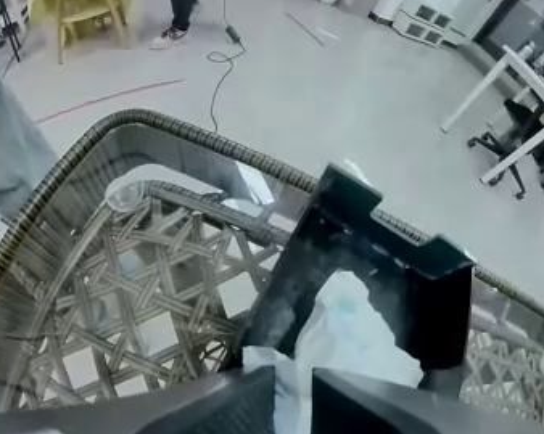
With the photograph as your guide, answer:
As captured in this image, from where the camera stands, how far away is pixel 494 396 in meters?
0.14

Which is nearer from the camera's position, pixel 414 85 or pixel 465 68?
pixel 414 85

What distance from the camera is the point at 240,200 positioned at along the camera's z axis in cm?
19.5

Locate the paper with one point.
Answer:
(329, 336)

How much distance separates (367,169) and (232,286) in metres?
1.18

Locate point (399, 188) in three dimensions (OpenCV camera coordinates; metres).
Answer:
(0.662, -0.160, 1.160)

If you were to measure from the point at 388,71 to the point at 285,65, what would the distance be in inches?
39.00

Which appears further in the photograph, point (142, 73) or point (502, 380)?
point (142, 73)

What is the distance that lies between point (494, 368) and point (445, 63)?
12.357ft

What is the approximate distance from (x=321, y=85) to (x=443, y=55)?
281.0 centimetres

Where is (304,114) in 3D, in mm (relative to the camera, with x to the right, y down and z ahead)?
(174, -565, 1287)

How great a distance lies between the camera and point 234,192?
0.20 m

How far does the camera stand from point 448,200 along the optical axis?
1.20 metres

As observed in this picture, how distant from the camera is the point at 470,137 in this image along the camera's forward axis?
164.0 centimetres

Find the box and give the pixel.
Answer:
(419, 288)

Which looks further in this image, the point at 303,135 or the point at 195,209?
the point at 303,135

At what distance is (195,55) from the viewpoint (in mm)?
1419

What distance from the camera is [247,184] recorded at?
7.83 inches

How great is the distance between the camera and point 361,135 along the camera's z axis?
4.254 feet
